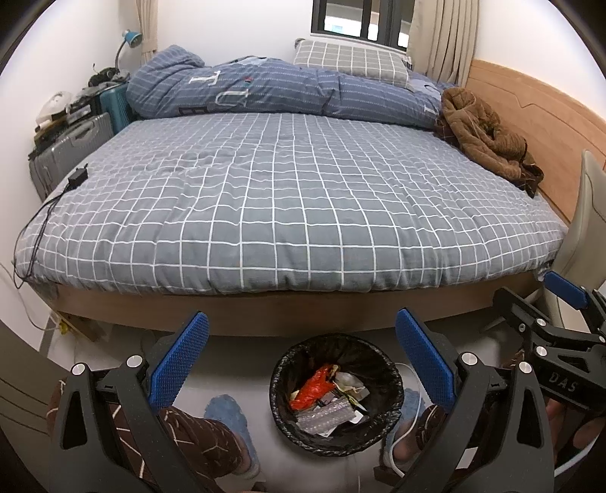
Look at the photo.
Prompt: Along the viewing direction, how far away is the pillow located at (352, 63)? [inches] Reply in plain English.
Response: The pillow located at (352, 63) lies at roughly 35.0 inches from the camera.

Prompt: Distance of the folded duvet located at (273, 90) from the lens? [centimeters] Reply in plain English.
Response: Along the camera's viewing axis, the folded duvet located at (273, 90) is 81.4 centimeters out.

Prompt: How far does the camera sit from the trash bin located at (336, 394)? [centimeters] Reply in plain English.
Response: The camera is separated from the trash bin located at (336, 394) by 53.2 centimeters.

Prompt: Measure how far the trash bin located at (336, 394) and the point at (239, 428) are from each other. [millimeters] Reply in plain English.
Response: Between the trash bin located at (336, 394) and the point at (239, 428), the distance is 282 millimeters.

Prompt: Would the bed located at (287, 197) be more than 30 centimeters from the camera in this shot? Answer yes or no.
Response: yes

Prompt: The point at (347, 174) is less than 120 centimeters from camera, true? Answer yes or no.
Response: yes

